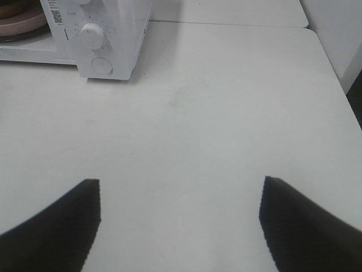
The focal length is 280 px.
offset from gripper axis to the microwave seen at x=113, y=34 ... 10.0 centimetres left and 4.6 centimetres up
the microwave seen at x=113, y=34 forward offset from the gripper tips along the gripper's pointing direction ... 37.6 centimetres
